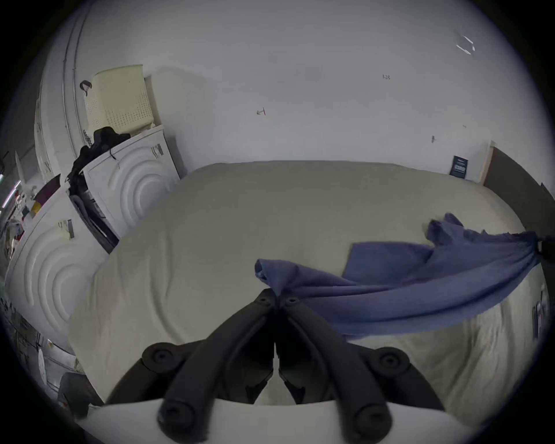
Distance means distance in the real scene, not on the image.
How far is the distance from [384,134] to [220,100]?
2.904 feet

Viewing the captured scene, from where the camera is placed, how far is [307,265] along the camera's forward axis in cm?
32.1

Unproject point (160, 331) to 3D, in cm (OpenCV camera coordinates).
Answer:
(-22.8, 21.3, 21.7)

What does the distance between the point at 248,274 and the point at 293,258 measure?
9.8 centimetres

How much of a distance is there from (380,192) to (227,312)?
22.78 inches

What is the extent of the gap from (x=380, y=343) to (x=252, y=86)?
3.350 ft

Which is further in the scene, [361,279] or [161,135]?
[161,135]

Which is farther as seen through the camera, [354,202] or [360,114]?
[360,114]

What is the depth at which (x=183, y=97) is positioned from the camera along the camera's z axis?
687mm

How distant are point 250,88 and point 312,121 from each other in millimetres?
364

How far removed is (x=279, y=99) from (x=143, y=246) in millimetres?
851

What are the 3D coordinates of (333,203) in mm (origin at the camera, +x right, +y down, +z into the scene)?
(167, -58, 476)

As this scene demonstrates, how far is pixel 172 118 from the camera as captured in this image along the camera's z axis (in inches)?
30.80

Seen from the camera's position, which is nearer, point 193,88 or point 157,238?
point 157,238

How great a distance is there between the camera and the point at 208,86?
64.0 centimetres

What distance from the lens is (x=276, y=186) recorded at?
59.5 cm

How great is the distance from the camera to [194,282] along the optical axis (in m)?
0.307

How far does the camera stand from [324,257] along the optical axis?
12.94 inches

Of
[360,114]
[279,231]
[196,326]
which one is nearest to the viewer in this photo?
[196,326]

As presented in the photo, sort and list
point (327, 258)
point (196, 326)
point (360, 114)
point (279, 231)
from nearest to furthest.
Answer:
point (196, 326) < point (327, 258) < point (279, 231) < point (360, 114)

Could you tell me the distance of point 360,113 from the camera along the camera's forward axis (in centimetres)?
62.4

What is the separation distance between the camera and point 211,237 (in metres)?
0.412

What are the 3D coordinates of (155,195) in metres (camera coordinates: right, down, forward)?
(-0.686, -0.154, 0.747)
